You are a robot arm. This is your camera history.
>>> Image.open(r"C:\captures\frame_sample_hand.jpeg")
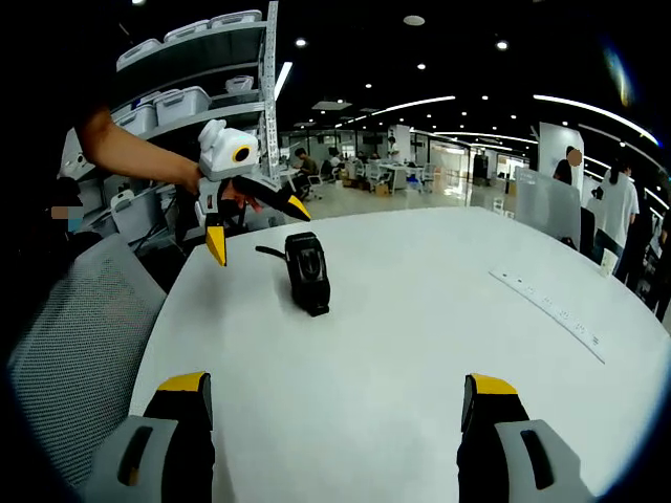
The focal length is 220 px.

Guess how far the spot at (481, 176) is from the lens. approximately 4.61 m
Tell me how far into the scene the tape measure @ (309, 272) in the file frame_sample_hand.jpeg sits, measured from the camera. approximately 0.27 m
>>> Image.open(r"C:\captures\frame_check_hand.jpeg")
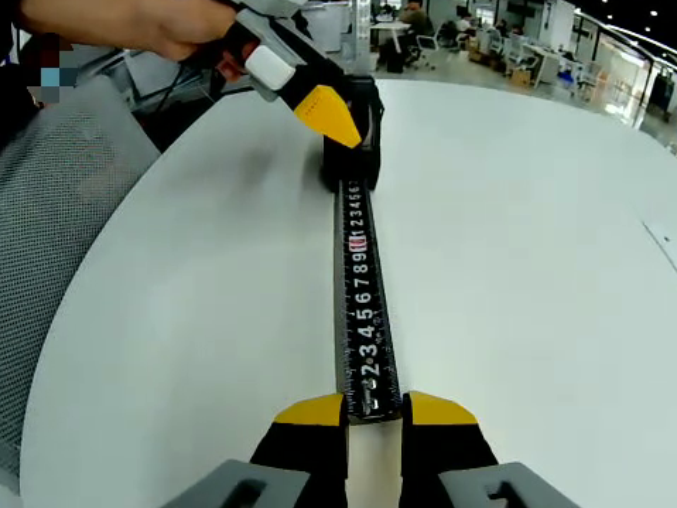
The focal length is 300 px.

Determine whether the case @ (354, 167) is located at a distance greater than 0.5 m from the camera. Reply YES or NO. NO
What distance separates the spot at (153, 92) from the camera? approximately 1.08 m
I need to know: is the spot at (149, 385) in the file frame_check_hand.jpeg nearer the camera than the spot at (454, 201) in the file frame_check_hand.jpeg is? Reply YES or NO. YES
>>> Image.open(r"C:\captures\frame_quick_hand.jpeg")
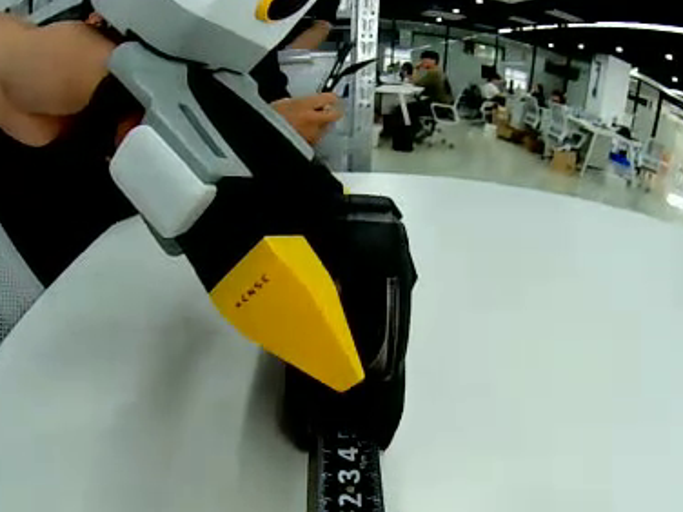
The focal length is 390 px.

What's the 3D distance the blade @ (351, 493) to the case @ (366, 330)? approximately 0.05 m
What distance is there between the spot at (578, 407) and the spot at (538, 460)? approximately 0.05 m
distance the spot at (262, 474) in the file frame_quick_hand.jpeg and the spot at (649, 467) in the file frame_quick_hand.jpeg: approximately 0.19 m
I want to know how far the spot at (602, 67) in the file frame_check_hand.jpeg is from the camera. approximately 2.71 m
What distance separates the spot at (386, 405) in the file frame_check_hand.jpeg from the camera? approximately 0.11 m
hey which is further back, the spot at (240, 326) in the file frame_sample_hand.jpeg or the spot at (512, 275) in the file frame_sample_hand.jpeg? the spot at (512, 275) in the file frame_sample_hand.jpeg
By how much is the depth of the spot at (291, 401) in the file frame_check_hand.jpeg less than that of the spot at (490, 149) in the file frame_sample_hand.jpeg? 4.38 m
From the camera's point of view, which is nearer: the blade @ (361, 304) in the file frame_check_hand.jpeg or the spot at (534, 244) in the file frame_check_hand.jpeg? the blade @ (361, 304) in the file frame_check_hand.jpeg
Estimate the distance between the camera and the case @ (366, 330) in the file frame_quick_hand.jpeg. approximately 0.12 m
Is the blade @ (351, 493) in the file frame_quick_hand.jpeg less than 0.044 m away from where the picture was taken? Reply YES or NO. NO
